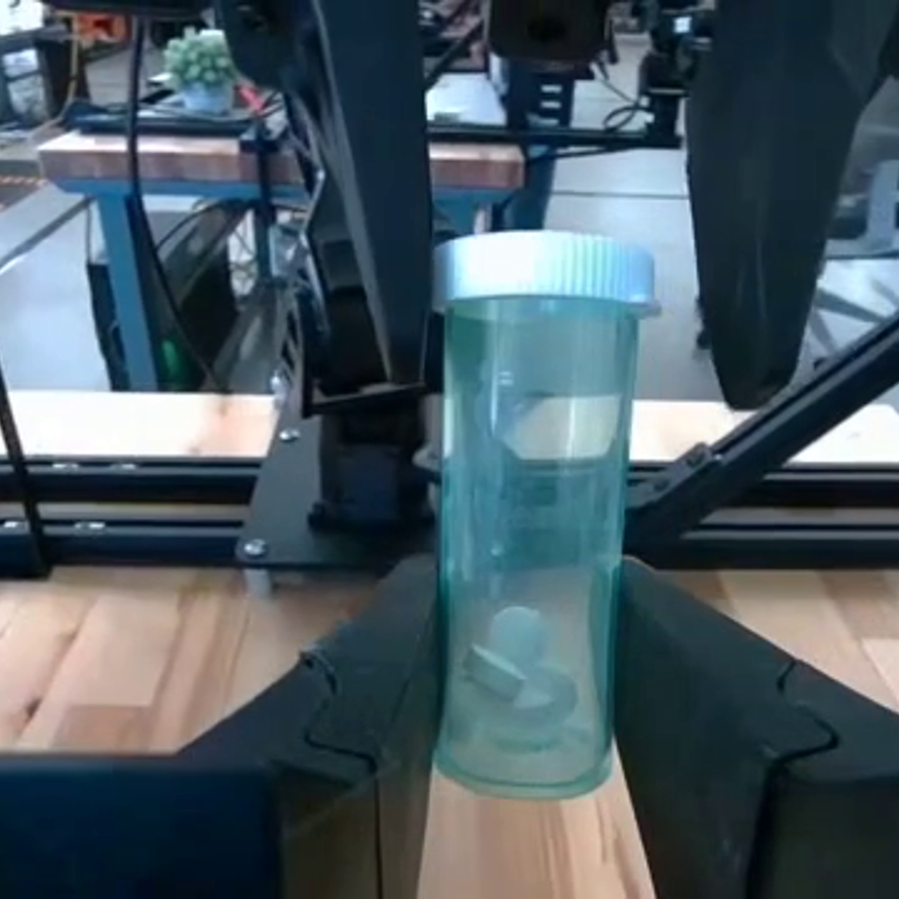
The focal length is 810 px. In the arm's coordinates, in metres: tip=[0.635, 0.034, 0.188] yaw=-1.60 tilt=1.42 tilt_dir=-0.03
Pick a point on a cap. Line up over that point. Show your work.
Cap: at (508, 263)
Going straight down, the gripper lands at: (534, 597)
Gap right in the picture ≈ -0.005 m
Gap up in the picture ≈ 0.001 m
Picture right, in the arm's axes = (cos(yaw), sin(yaw)) = (cos(-1.60), sin(-1.60)) = (-0.029, -1.000)
Picture up, in the arm's axes = (-sin(yaw), cos(yaw)) = (1.000, -0.029)
Move = gap right × picture right + gap up × picture up = -0.005 × (-0.029, -1.000) + 0.001 × (1.000, -0.029) = (0.001, 0.005) m
New position = tip + move = (0.635, 0.034) + (0.001, 0.005) = (0.636, 0.039) m
Length of the move = √(0.001² + 0.005²) = 0.005 m
Lined up before moving (within 0.02 m)? 0.005 < 0.02, so yes
